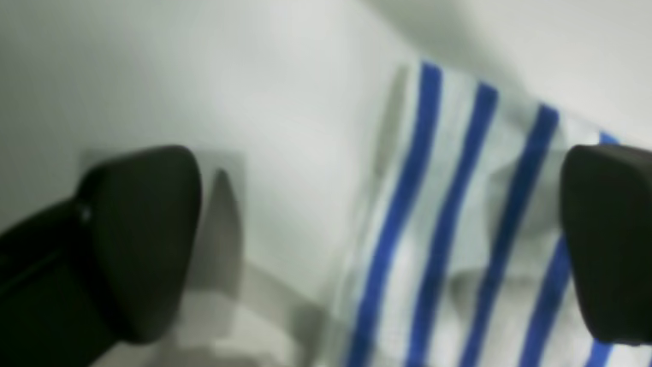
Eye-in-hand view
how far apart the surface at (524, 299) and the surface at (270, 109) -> 3.6 inches.
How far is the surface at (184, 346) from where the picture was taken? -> 5.7 inches.
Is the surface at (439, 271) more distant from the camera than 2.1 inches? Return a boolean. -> True
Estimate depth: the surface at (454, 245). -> 5.2 inches.
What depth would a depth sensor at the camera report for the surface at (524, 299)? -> 5.1 inches.
